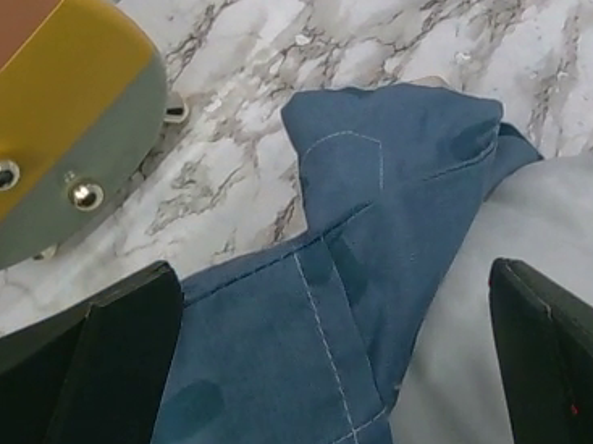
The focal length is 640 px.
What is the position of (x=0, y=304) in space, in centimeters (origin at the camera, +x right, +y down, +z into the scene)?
(-23.9, 6.7, 54.4)

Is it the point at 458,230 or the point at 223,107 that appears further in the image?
the point at 223,107

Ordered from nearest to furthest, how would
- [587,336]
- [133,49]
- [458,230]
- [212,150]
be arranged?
[587,336], [458,230], [133,49], [212,150]

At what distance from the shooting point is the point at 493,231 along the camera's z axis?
0.198 metres

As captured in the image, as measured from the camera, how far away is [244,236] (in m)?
0.483

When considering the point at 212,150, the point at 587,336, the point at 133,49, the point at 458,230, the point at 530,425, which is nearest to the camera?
the point at 587,336

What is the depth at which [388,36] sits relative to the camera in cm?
46.1

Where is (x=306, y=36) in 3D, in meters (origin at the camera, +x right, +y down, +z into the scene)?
(0.008, -0.142, 0.481)

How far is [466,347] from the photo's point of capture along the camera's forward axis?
173mm

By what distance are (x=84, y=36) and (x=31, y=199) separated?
0.128 meters

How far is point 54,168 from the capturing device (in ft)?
1.389

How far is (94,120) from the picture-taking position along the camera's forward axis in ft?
1.355

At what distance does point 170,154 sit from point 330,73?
141 millimetres

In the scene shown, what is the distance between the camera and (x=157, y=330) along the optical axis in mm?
135

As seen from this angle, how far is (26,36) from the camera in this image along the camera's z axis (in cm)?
33.7

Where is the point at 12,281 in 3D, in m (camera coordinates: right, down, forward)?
(-0.230, 0.048, 0.543)

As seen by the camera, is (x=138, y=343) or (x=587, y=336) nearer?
(x=587, y=336)

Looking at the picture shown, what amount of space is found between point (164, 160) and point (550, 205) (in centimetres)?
36.3

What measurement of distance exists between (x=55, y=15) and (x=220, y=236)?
0.203 m

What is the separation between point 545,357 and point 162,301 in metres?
0.078

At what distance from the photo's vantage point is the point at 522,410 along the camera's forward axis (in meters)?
0.120

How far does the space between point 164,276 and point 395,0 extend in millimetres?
380

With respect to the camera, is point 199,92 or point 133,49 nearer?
point 133,49
